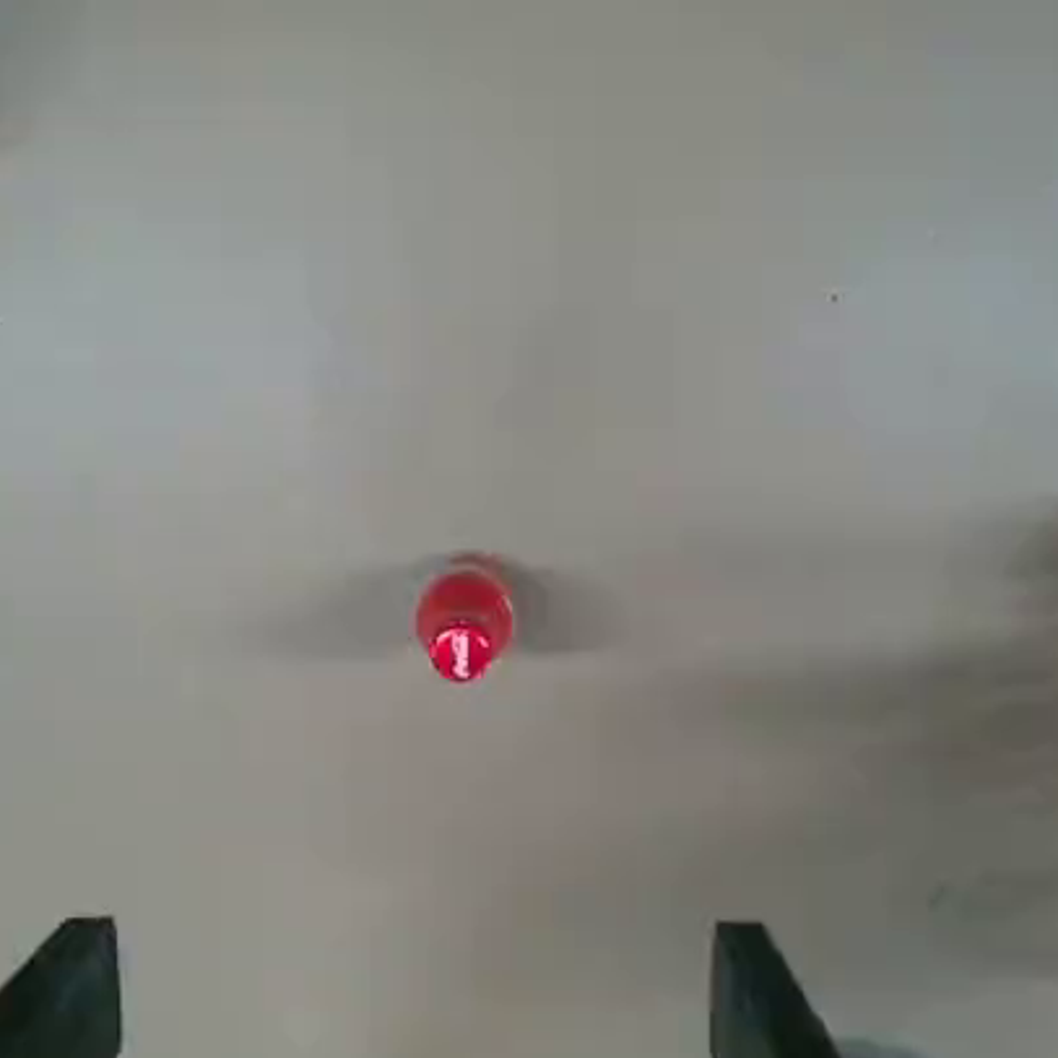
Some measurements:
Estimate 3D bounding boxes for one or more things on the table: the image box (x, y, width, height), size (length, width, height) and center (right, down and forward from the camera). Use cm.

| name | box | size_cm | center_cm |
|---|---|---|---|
| red bottle | [416, 556, 99, 128] | [4.6, 4.3, 16.4] | [-3.3, 4.4, 55.4] |

